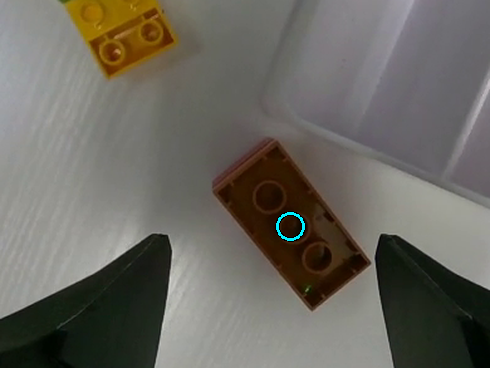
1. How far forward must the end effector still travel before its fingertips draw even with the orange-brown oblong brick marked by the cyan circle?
3.4 centimeters
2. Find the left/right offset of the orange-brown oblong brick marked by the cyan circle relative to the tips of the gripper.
0.7 centimeters to the right
